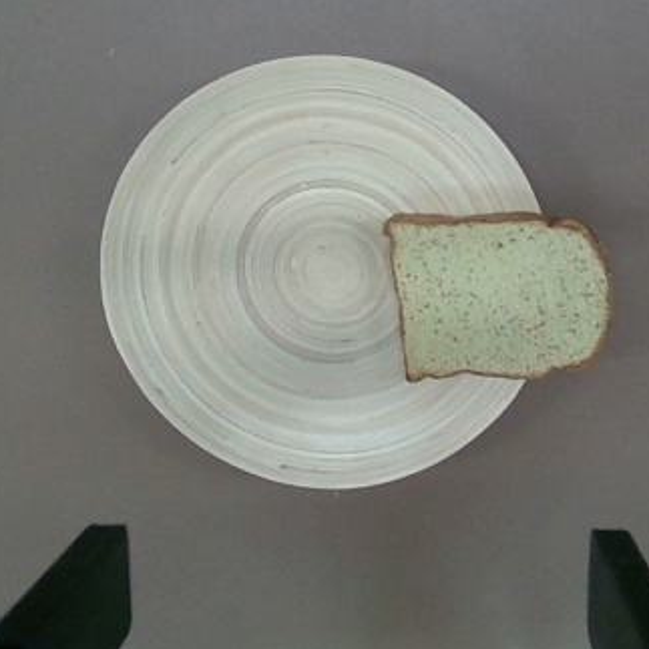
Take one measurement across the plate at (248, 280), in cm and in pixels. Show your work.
Physical size: about 29.6 cm
Edge pixels: (295, 485), (335, 57)
Size in the image = sqrt((335 - 295)^2 + (485 - 57)^2) = 430 px
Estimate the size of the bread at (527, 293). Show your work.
Physical size: about 13.7 cm
Edge pixels: (399, 298), (609, 291)
Size in the image = sqrt((609 - 399)^2 + (298 - 291)^2) = 210 px
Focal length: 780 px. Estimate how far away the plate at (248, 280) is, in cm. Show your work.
Depth = focal length * physical size / size in the image = 780 * 29.6 / 430 = 53.7 cm
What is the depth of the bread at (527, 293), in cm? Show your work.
Depth = focal length * physical size / size in the image = 780 * 13.7 / 210 = 50.9 cm
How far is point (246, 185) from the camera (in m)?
0.519
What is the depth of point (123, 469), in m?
0.593
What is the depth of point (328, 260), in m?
0.540
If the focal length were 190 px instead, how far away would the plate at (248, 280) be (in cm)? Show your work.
Depth = focal length * physical size / size in the image = 190 * 29.6 / 430 = 13.1 cm
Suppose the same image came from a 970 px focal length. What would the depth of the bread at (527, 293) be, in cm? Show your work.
Depth = focal length * physical size / size in the image = 970 * 13.7 / 210 = 63.3 cm
